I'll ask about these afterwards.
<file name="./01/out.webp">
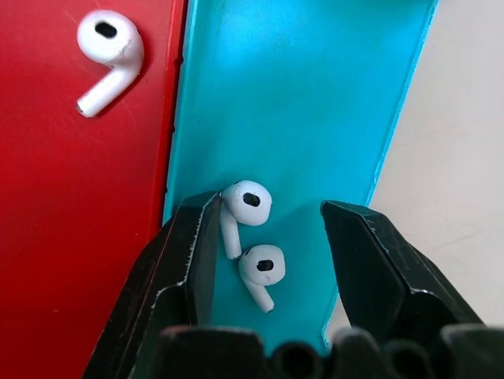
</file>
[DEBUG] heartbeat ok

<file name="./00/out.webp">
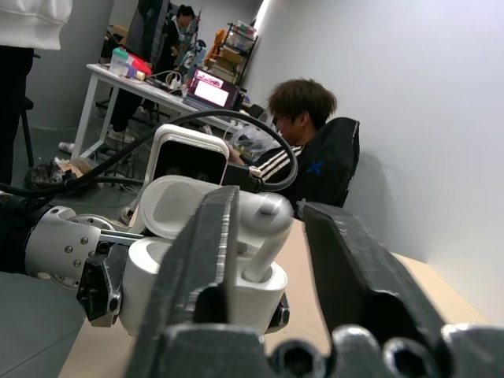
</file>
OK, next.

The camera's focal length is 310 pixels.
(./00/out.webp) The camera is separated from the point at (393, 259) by 2.6 inches.
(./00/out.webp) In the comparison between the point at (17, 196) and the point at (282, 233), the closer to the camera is the point at (282, 233).
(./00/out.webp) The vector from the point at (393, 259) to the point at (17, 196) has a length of 10.9 inches.
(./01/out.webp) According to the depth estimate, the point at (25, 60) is 3.5 inches from the camera.
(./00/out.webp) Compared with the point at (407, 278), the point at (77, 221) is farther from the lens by 7.4 inches.
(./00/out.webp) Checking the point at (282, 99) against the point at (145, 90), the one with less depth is the point at (282, 99).
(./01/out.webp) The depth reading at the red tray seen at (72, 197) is 3.9 inches.
